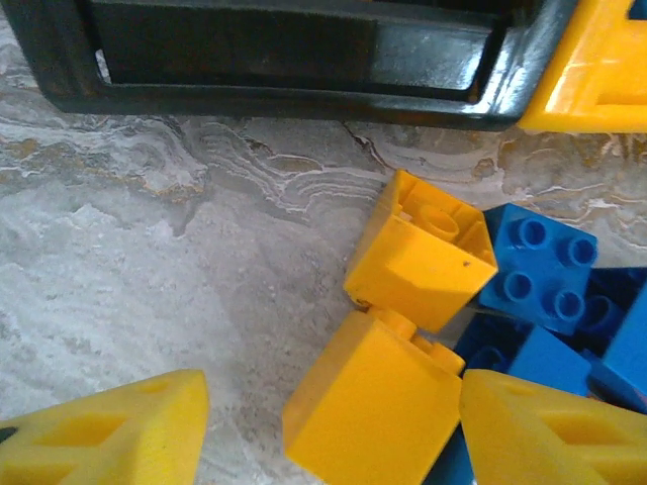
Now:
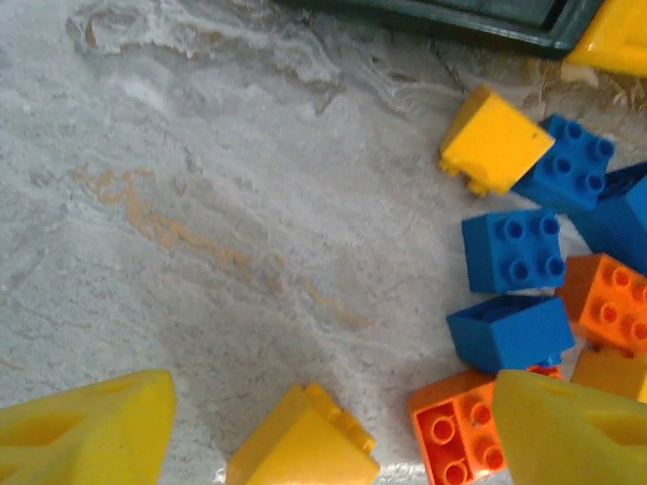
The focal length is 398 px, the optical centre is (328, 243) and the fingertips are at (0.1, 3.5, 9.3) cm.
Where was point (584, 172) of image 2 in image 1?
[555, 287]
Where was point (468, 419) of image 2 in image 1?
out of view
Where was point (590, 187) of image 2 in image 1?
[563, 314]
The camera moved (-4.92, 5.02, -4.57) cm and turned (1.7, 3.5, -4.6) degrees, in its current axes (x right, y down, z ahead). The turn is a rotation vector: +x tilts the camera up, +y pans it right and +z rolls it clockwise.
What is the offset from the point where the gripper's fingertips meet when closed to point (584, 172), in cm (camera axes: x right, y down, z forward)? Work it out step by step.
In image 1: (555, 287)
Lens distortion: small
With the camera's turn undone = (555, 287) rotated by (-1.7, -3.5, 4.6) degrees = (520, 314)
Disparity in y = 314 - 172 = 142 px
Pixels from centre = 314 - 243 = 71 px
Depth = (focal length * move down - pixels from centre * move ahead) / disparity = (398 * 5.02 - 71 * (-4.57)) / 142 = (1997.96 - (-324.47)) / 142 = 2322.43 / 142 = 16.4 cm
Right of the camera = (x - centre x) * depth / focal length = (584 - 328) * 16.4 / 398 = 10.5 cm
Down from the camera = (y - centre y) * depth / focal length = (172 - 243) * 16.4 / 398 = -2.9 cm
Offset = (right, down, depth) - fingertips = (10.5, -2.9, 16.4) - (0.1, 3.5, 9.3) = (10.4, -6.4, 7.1) cm
If I closed now, would that point be between the fingertips? no
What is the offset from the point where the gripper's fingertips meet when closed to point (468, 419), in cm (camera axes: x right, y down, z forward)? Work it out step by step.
In image 1: out of view, so can't triangulate
Depth by eye: about 14.2 cm
Right of the camera: about 5.1 cm
Down from the camera: about 6.4 cm
Offset = (right, down, depth) - fingertips = (5.1, 6.4, 14.2) - (0.1, 3.5, 9.3) = (5.0, 2.9, 4.9) cm
If I closed now, would that point be between the fingertips? no
